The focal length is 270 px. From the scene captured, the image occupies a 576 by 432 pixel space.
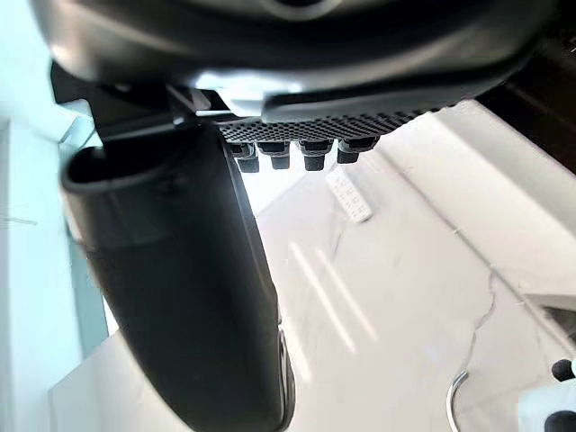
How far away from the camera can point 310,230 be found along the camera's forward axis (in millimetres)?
970

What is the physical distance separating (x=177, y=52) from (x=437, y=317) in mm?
821

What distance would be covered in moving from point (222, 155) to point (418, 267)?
0.802 meters

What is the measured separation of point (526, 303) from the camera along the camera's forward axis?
0.624m

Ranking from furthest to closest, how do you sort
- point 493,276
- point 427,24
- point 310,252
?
1. point 310,252
2. point 493,276
3. point 427,24

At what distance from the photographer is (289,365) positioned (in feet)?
0.312

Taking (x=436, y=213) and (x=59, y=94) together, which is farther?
(x=436, y=213)

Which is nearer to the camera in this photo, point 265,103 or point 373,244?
point 265,103

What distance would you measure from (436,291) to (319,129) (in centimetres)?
77.1

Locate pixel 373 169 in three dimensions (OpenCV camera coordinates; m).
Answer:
(0.268, -0.165, 0.902)

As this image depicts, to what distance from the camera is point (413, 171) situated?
0.690 metres

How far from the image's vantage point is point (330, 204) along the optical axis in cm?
95.1

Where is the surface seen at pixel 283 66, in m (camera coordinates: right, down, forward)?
(-0.002, -0.027, 0.048)

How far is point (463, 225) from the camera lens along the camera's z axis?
0.611 m

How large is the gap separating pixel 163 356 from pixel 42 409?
131.3 centimetres

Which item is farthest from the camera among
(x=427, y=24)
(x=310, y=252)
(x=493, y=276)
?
(x=310, y=252)

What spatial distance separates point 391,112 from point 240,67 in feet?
0.118

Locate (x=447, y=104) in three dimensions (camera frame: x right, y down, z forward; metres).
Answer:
(0.034, -0.025, 0.059)

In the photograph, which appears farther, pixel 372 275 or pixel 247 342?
pixel 372 275

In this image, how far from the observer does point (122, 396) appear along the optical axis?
0.855 metres

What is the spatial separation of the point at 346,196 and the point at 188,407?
0.885 m

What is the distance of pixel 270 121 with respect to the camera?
0.066 metres

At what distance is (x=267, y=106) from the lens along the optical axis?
59mm
